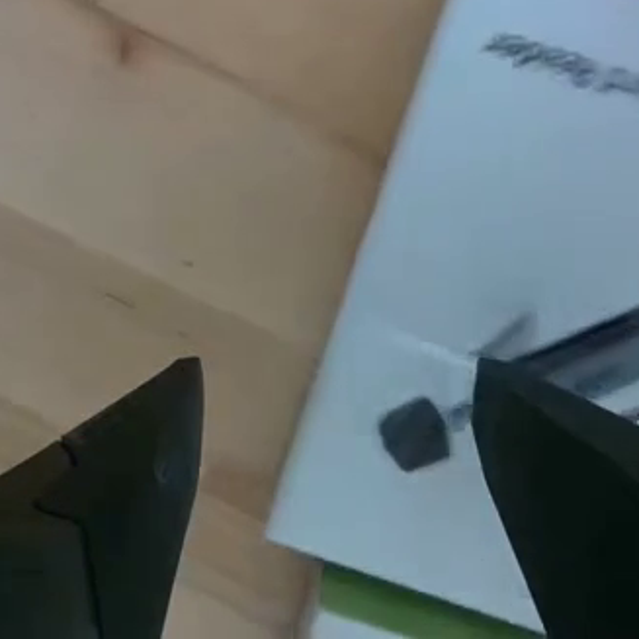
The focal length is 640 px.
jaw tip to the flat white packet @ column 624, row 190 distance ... 0.063 m
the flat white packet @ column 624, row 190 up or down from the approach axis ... up
